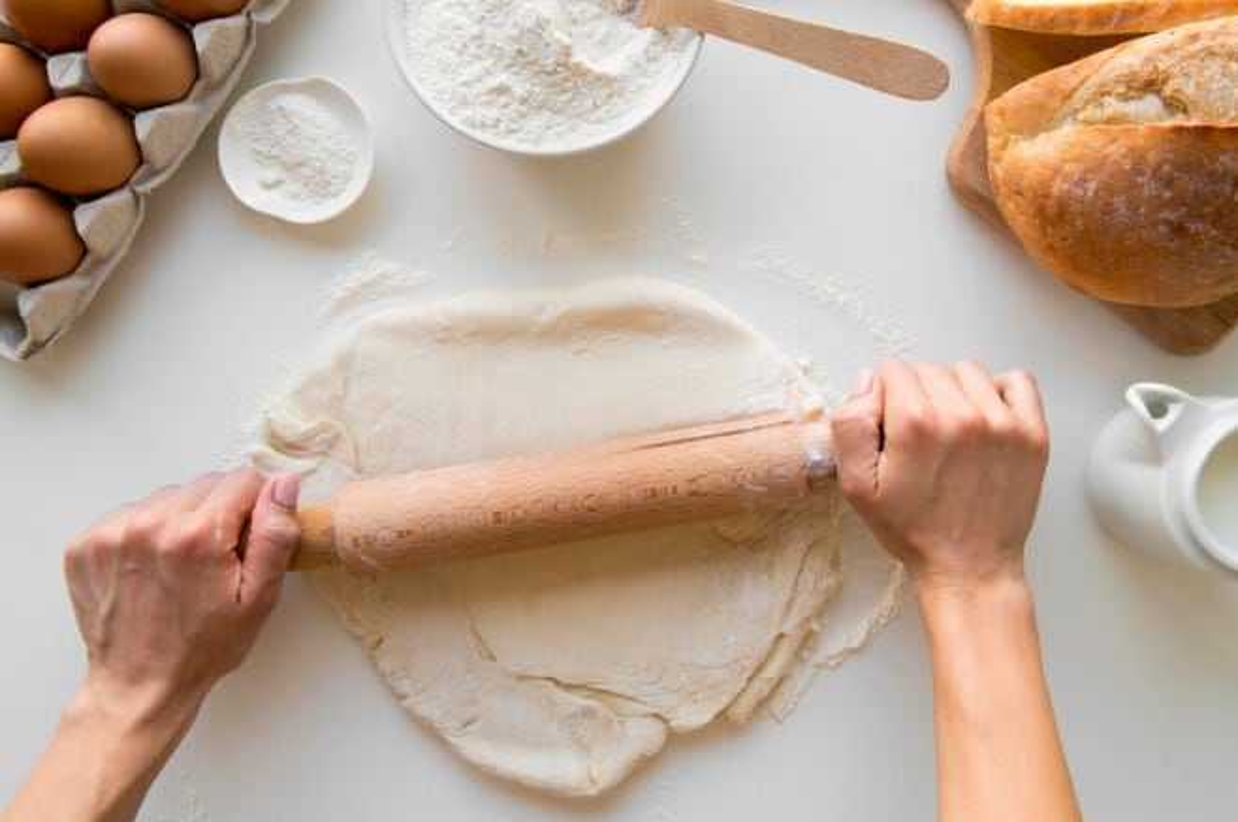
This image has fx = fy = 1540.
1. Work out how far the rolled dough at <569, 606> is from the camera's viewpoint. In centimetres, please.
74.3 centimetres
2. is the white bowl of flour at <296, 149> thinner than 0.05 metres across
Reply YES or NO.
NO
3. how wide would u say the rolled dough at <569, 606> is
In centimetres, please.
25.6 centimetres
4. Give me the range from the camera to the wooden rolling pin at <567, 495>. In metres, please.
0.698 metres
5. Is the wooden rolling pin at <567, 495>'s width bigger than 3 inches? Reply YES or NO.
NO
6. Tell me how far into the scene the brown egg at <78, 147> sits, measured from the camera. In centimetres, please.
69.8 centimetres
